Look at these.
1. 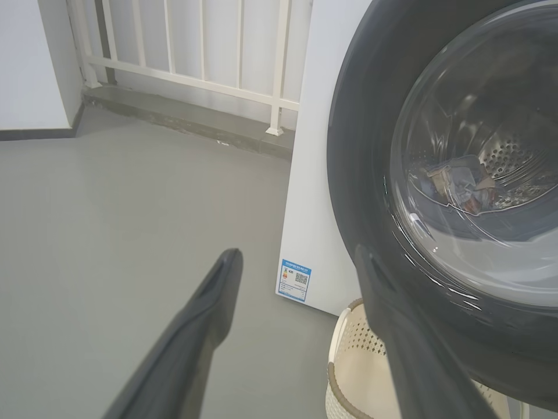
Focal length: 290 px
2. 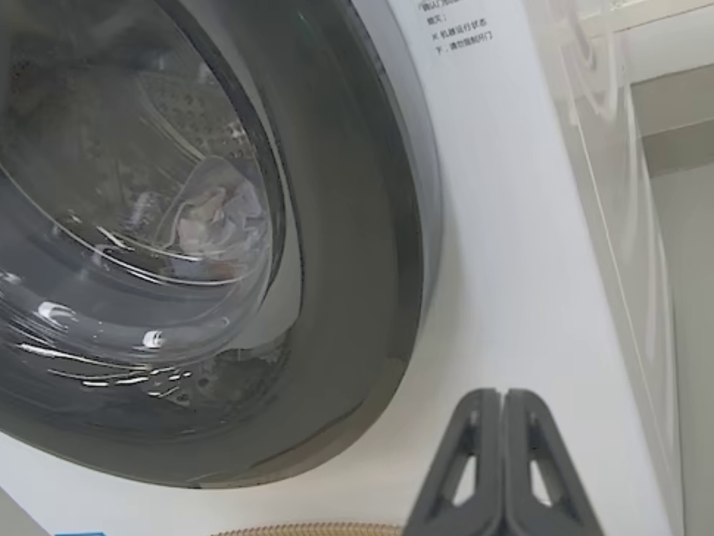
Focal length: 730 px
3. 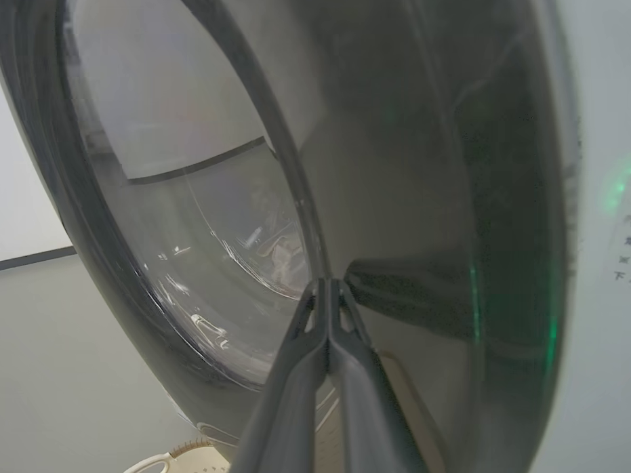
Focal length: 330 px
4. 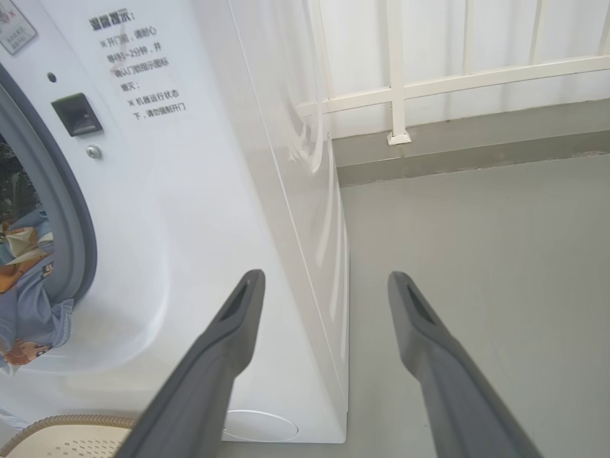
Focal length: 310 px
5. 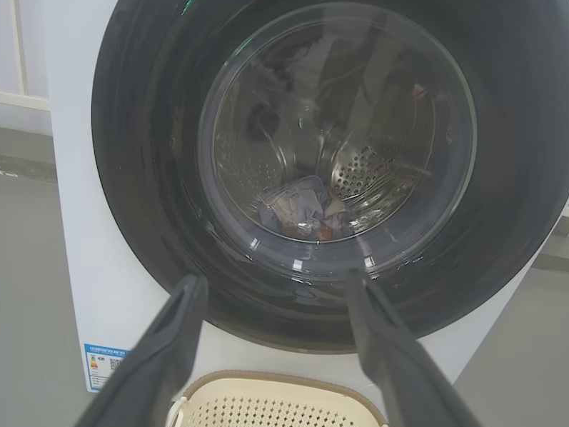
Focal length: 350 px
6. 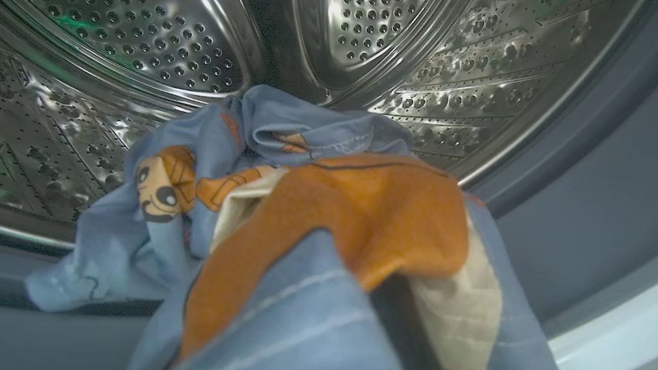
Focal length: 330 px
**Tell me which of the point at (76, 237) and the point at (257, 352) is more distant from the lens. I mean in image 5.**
The point at (257, 352).

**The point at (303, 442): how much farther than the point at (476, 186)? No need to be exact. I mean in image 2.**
7 centimeters.

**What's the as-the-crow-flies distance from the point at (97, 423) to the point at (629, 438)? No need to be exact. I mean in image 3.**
79 centimeters.

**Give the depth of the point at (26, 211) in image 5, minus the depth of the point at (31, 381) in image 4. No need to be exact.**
55 centimeters.

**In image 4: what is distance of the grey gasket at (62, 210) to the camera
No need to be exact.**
22 centimeters.

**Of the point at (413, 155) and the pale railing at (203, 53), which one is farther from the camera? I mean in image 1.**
The pale railing at (203, 53).

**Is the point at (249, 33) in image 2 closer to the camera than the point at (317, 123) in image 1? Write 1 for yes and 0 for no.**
1

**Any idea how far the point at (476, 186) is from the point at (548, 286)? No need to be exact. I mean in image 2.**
7 centimeters.

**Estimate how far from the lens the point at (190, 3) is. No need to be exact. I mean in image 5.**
28 centimeters.

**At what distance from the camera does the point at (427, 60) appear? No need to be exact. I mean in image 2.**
34 centimeters.

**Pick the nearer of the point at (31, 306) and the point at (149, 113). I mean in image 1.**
The point at (31, 306).

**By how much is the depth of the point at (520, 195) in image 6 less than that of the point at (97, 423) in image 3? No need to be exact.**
49 centimeters.

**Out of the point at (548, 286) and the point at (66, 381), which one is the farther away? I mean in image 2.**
The point at (66, 381).

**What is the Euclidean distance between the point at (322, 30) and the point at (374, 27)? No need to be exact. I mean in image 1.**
8 centimeters.

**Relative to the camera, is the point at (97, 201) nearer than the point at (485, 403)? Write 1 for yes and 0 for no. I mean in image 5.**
1

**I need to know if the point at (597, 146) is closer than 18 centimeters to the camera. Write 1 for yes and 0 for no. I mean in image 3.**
1

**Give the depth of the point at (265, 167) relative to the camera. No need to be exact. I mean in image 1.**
116 centimeters.

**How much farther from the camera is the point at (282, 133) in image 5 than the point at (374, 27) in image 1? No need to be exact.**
8 centimeters.

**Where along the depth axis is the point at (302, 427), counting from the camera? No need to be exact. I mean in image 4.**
34 centimeters.

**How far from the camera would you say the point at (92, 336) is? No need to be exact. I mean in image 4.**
31 centimeters.

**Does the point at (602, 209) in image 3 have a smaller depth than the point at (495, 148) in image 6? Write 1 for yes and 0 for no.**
1

